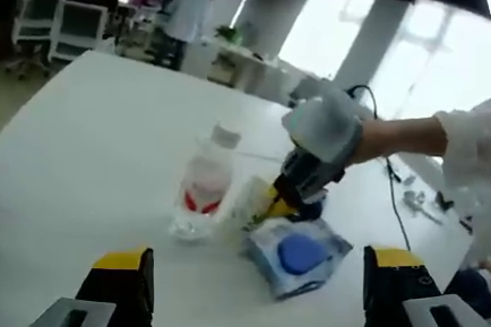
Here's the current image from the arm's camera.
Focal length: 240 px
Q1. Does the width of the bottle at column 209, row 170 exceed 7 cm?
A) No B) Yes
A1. A

